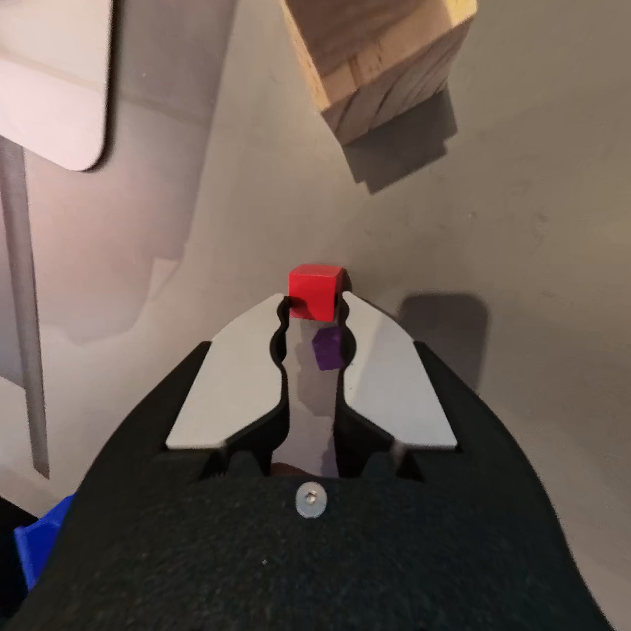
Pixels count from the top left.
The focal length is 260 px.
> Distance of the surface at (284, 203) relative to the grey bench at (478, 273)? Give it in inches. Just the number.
4.5
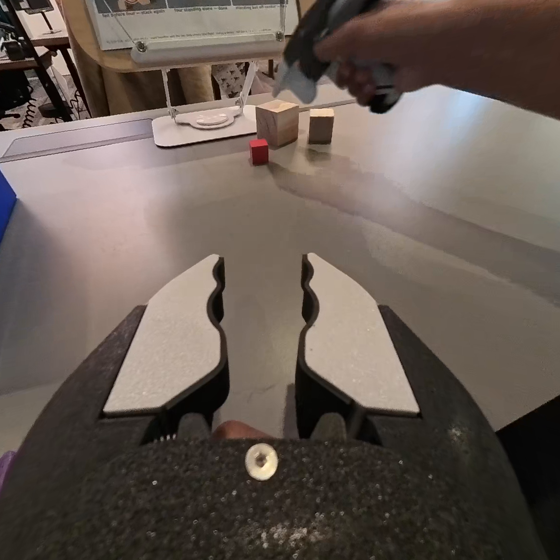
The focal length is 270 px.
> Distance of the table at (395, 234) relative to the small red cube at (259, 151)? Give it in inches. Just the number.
9.0
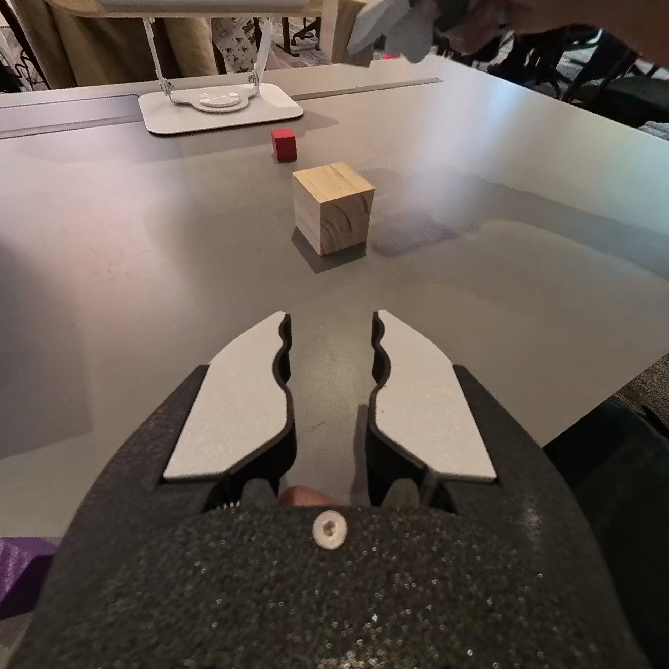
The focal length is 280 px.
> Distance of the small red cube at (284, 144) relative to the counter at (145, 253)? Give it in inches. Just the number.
8.3
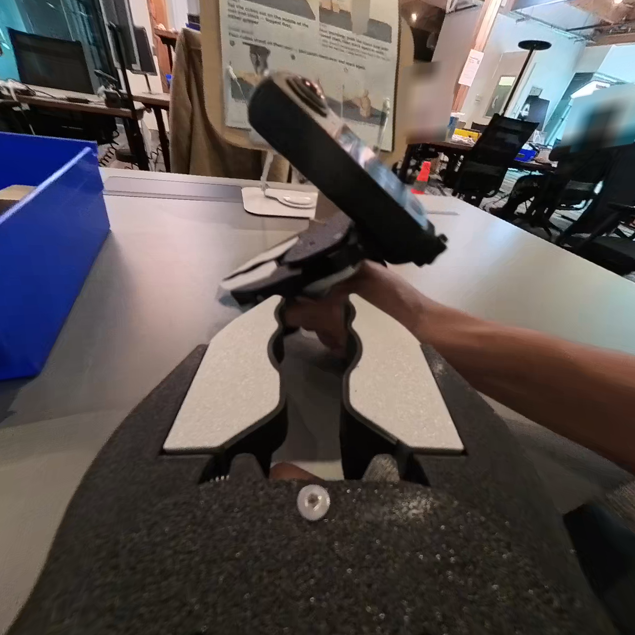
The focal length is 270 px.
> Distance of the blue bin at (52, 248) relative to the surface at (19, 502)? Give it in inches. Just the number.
6.8
